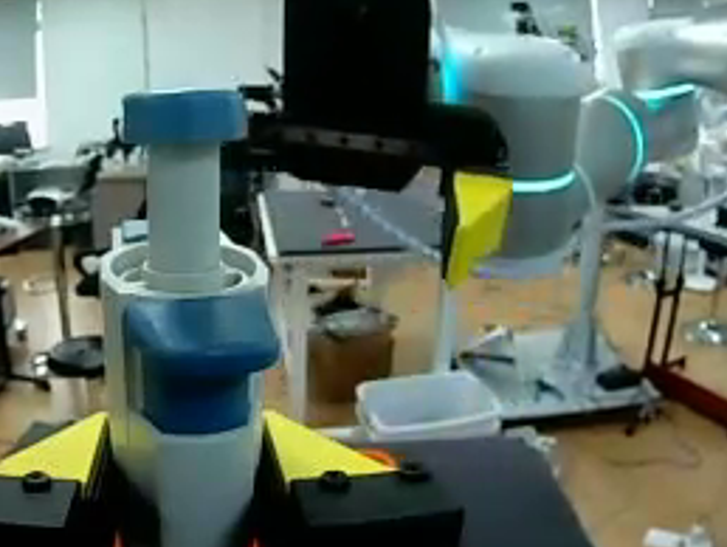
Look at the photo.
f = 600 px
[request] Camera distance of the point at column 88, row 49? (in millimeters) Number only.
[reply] 4732
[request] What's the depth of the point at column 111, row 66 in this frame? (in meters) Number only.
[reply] 4.802
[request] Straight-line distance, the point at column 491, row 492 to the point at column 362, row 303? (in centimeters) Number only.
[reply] 218.3
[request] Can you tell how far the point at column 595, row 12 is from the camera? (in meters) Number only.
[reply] 5.250
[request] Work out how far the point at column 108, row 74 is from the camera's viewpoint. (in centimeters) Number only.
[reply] 482.3
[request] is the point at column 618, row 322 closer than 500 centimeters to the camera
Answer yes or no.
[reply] yes
